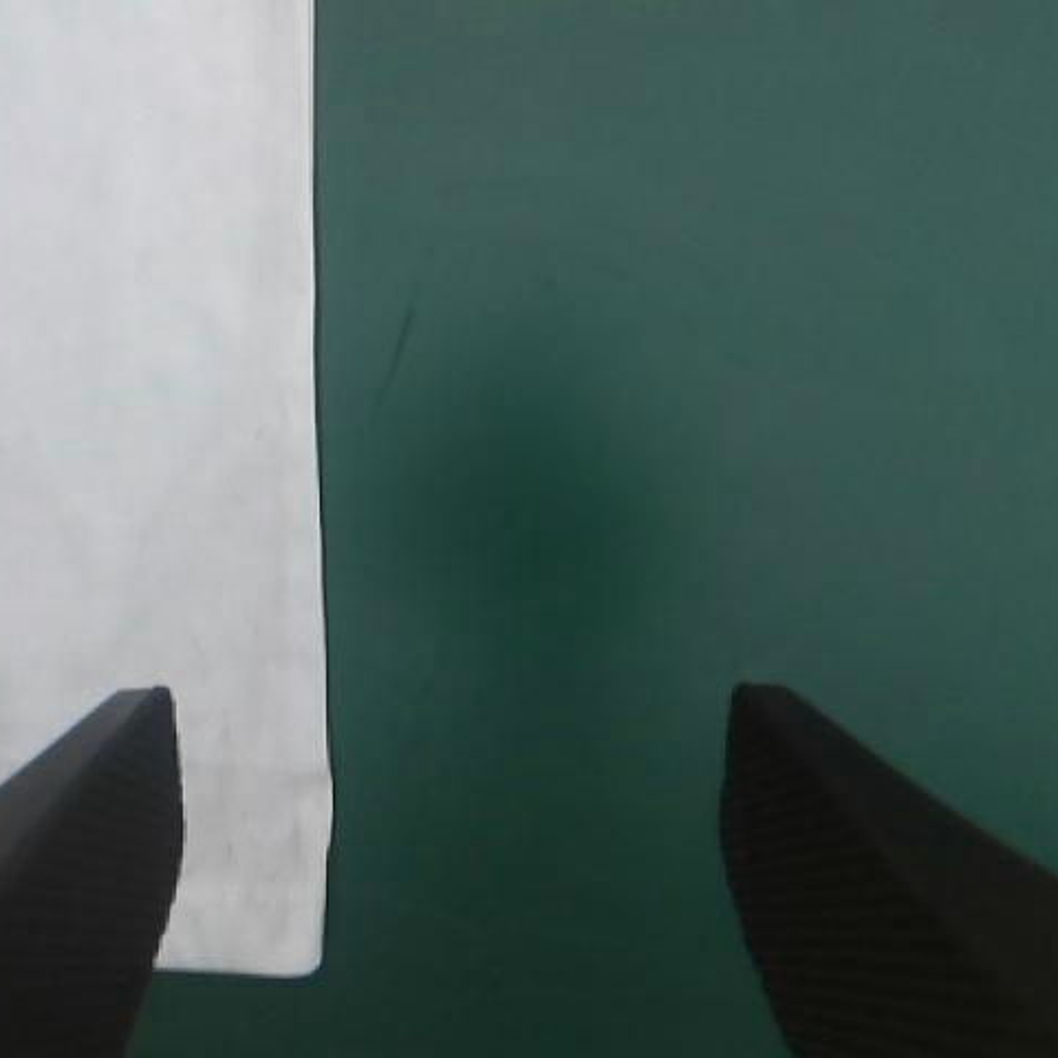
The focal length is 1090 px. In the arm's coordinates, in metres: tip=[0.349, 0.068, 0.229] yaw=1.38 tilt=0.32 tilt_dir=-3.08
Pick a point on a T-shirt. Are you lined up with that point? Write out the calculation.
T-shirt: pixel (16, 441)
Where the gripper would land: (484, 575)
Offset right in the image ≈ -0.119 m
Offset up in the image ≈ 0.030 m
Image right, in the arm's axes = (cos(yaw), sin(yaw)) = (cos(1.38), sin(1.38)) = (0.190, 0.982)
Image up, in the arm's axes = (-sin(yaw), cos(yaw)) = (-0.982, 0.190)
Move = offset right * image right + offset up * image up = -0.119 * (0.190, 0.982) + 0.030 * (-0.982, 0.190) = (-0.052, -0.111) m
New position = tip + move = (0.349, 0.068) + (-0.052, -0.111) = (0.297, -0.043) m
Length of the move = sqrt((-0.052)^2 + (-0.111)^2) = 0.123 m
Lined up (within 0.02 m)? 0.123 >= 0.02, so no
